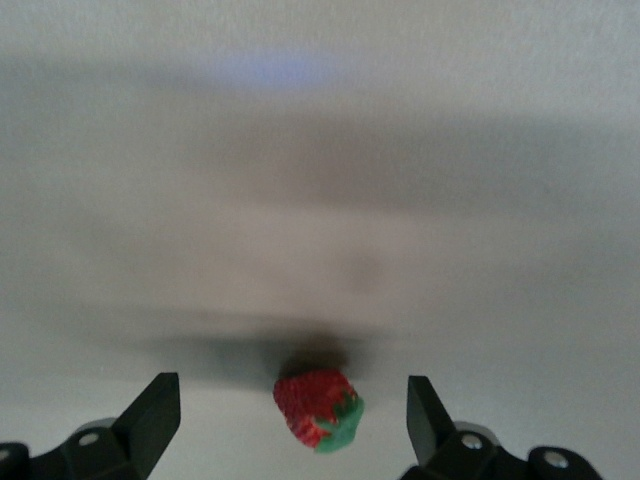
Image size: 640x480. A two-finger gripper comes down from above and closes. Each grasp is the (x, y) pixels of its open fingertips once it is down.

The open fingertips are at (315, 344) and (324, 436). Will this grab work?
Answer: Yes

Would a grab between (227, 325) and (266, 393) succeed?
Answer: No

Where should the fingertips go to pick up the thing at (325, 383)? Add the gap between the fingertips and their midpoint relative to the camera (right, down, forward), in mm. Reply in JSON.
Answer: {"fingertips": [[280, 430], [383, 367]], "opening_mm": 56, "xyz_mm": [3, 69, 167]}

